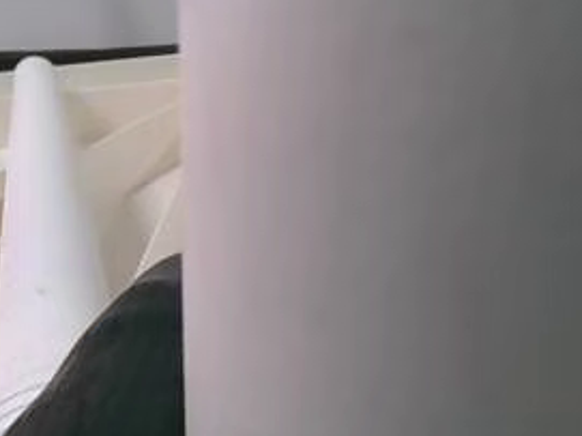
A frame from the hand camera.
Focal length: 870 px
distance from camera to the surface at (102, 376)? about 6.6cm
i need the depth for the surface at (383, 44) about 4.8cm
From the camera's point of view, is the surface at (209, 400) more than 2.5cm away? yes
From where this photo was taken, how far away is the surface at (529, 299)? about 5.2cm
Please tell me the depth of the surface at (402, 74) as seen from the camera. about 4.8cm
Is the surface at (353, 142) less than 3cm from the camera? no
